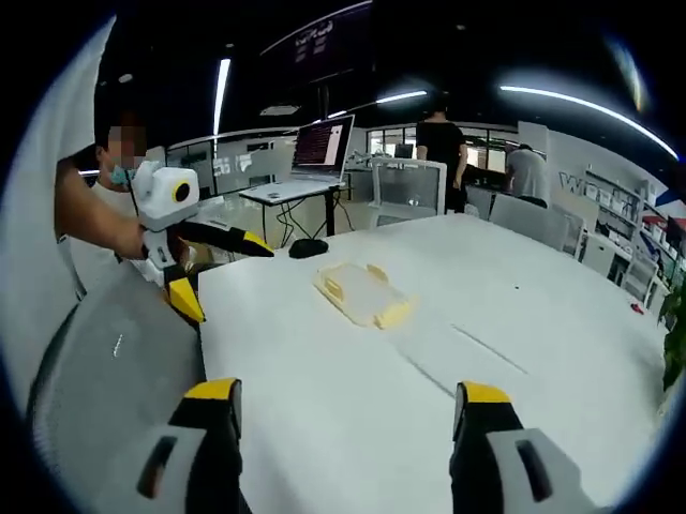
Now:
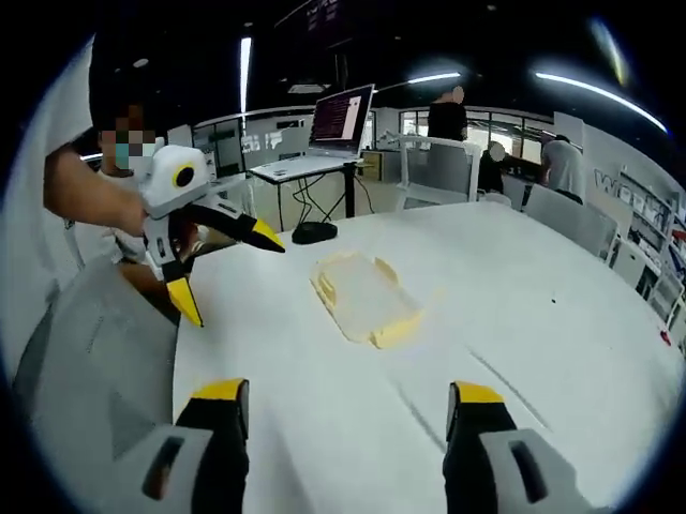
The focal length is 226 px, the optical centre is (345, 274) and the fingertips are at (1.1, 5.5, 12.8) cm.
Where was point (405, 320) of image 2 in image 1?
[400, 307]
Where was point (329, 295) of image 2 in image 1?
[335, 292]
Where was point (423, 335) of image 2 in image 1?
[416, 318]
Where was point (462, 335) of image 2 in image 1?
[448, 317]
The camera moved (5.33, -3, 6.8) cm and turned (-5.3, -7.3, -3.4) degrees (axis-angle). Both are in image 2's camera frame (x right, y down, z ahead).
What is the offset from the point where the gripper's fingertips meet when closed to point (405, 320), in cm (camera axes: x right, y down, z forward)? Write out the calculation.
In image 1: (400, 307)
Lens distortion: small
With the camera's turn undone = (400, 307) rotated by (5.3, 7.3, 3.4) degrees = (429, 291)
Disparity in y = 291 - 320 = -29 px
Pixels from centre = 291 - 274 = 17 px
Depth = (focal length * move down - pixels from centre * move ahead) / disparity = (226 * (-3) - 17 * 6.8) / (-29) = (-678 - 115.6) / (-29) = -793.6 / (-29) = 27.4 cm
Right of the camera ≈ 7.6 cm
Down from the camera ≈ 5.9 cm
Offset = (right, down, depth) - fingertips = (7.6, 5.9, 27.4) - (1.1, 5.5, 12.8) = (6.5, 0.4, 14.6) cm
Is that point where the fingertips would close? no
